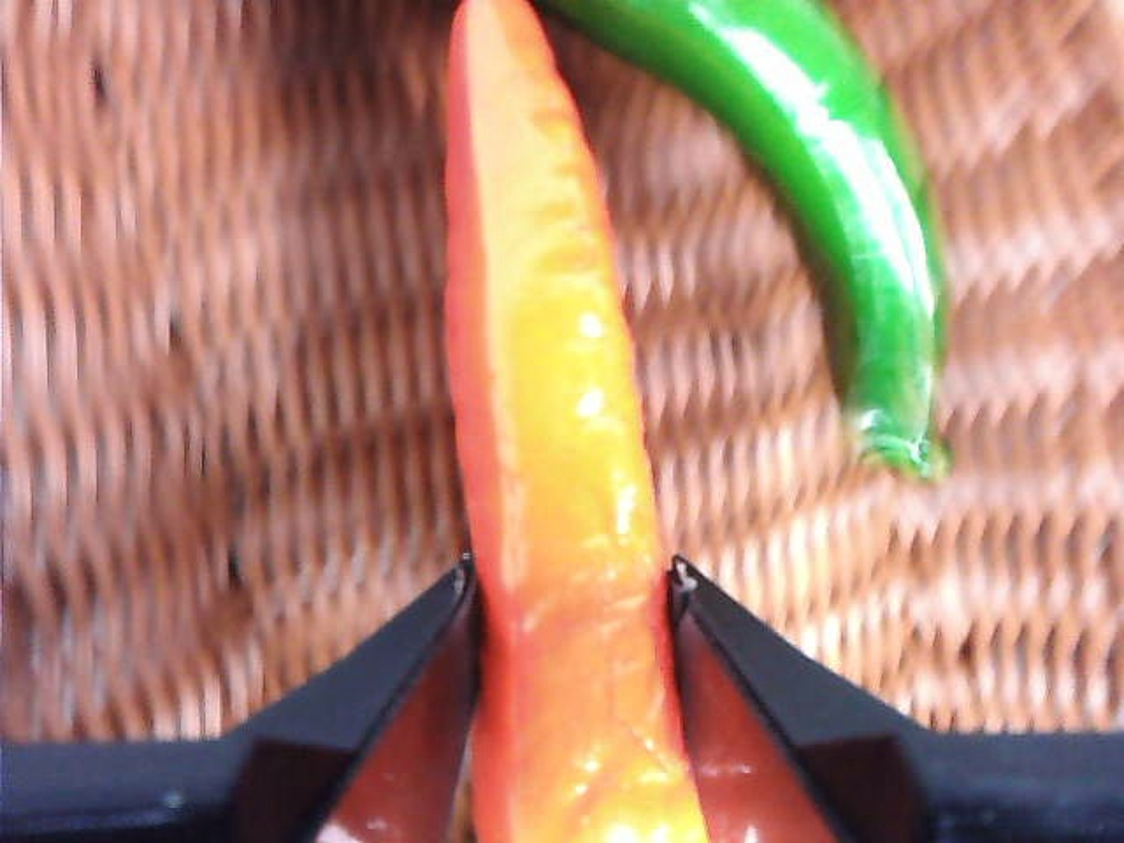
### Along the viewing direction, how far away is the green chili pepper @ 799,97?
5.9 inches

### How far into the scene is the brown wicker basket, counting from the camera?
6.0 inches

